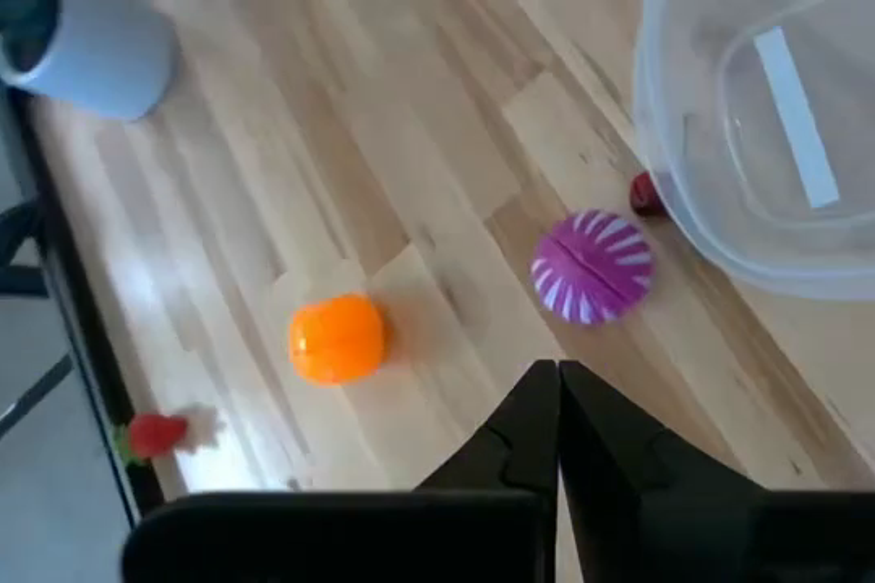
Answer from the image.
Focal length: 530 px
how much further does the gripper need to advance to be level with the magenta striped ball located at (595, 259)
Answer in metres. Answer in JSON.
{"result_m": 0.132}
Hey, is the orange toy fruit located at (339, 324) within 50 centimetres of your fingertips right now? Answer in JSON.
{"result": true}
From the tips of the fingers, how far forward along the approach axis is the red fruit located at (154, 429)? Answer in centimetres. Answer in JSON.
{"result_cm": 21.5}
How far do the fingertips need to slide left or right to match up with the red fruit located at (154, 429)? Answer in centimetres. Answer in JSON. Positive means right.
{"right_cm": -26.7}
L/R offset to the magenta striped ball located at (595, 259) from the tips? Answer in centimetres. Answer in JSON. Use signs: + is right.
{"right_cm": 2.4}
